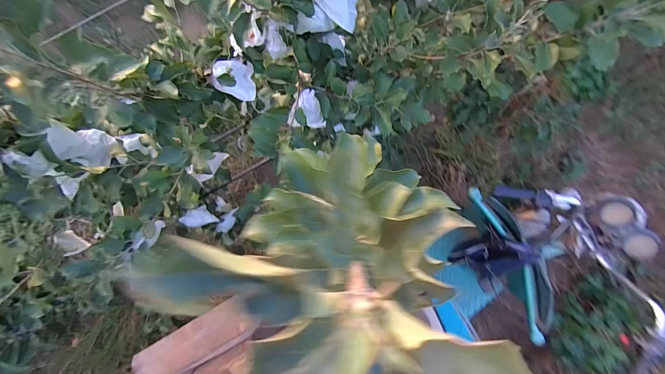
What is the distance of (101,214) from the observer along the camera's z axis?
3.298 feet

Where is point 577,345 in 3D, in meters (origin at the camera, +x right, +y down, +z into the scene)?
(1.188, 0.771, 1.486)

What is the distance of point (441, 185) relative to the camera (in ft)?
5.784

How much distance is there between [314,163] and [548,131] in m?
1.133

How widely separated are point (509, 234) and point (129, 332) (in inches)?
81.04

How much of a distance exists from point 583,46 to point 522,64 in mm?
118

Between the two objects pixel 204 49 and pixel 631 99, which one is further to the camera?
pixel 631 99

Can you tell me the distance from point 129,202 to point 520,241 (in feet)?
4.932

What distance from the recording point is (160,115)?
728mm

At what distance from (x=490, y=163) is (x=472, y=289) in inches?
28.34

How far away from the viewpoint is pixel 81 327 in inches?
69.13

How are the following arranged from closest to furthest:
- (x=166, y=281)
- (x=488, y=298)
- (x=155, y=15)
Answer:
1. (x=166, y=281)
2. (x=155, y=15)
3. (x=488, y=298)

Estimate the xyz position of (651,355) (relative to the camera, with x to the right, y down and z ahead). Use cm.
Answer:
(91.6, 48.4, 87.9)

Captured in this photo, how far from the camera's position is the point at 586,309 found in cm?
163.5

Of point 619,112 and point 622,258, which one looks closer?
point 622,258

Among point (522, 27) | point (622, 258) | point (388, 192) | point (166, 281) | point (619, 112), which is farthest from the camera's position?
point (619, 112)

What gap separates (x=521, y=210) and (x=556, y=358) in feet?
2.431

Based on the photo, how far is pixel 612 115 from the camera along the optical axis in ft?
5.845

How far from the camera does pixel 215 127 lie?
1867mm

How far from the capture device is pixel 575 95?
5.749 feet

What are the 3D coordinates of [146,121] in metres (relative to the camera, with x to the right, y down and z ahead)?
(-0.429, -0.152, 0.707)

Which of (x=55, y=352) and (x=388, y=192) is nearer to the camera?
(x=388, y=192)

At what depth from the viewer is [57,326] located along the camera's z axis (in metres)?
1.667
